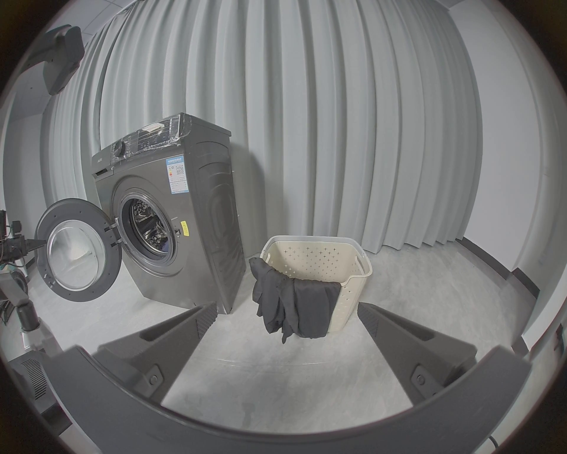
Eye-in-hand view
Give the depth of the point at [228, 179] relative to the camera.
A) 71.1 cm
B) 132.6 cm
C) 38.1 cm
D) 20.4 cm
A) 71.1 cm

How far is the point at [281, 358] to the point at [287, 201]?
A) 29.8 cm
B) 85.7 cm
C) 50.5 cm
B) 85.7 cm

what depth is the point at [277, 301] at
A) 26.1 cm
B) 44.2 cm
B) 44.2 cm

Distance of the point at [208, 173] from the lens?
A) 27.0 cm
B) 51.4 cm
B) 51.4 cm

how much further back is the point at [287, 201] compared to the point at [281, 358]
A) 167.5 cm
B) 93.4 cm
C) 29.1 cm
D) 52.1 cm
D) 52.1 cm

